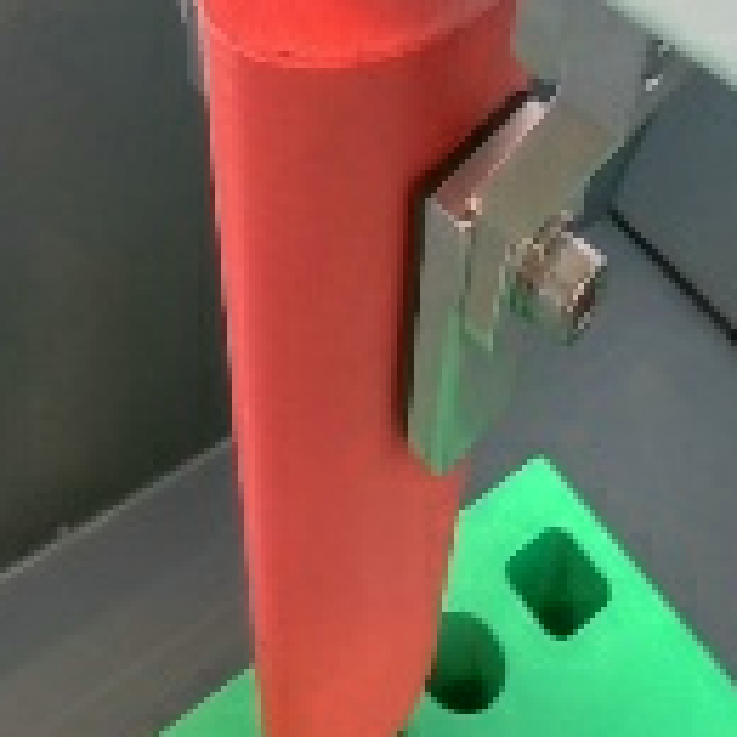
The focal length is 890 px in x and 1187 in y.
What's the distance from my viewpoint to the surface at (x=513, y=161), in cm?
11.4 cm, roughly.
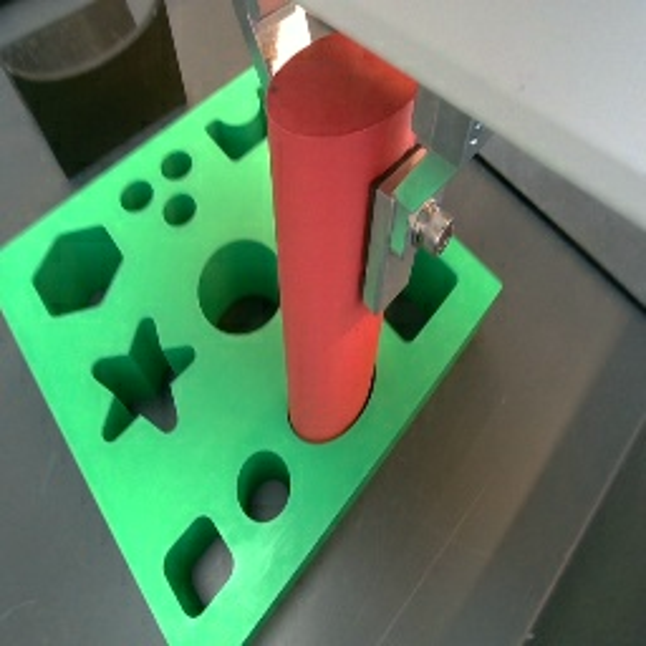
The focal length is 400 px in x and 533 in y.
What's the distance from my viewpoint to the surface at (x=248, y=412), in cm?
20.9 cm, roughly.
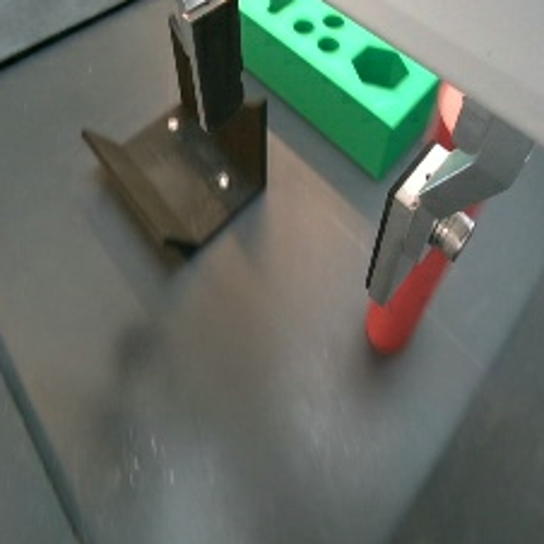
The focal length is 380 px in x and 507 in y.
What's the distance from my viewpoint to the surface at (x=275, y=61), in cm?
37.2 cm, roughly.
